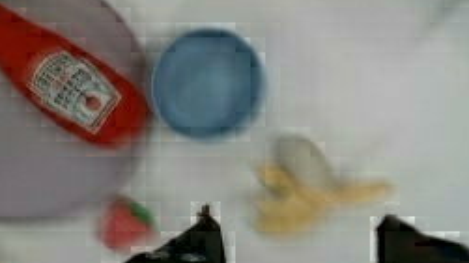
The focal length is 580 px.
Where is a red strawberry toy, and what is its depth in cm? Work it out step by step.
Pixel: (126, 224)
Edge pixels: (106, 245), (144, 207)
Apparent size = sqrt((144 - 106)^2 + (245 - 207)^2) = 54 px
Physical size ≈ 5.1 cm
Distance = focal length * physical size / apparent size = 580 * 5.1 / 54 = 54.8 cm
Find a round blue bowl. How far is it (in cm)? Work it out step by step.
Pixel: (206, 83)
Edge pixels: (150, 83), (262, 83)
Apparent size = 262 - 150 = 112 px
Physical size ≈ 10.7 cm
Distance = focal length * physical size / apparent size = 580 * 10.7 / 112 = 55.4 cm
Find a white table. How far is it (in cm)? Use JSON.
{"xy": [393, 86], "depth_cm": 57.4}
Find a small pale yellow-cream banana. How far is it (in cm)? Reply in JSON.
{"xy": [309, 189], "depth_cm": 55.8}
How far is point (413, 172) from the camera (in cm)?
57.2
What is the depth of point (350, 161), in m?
0.57
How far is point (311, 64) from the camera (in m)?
0.57
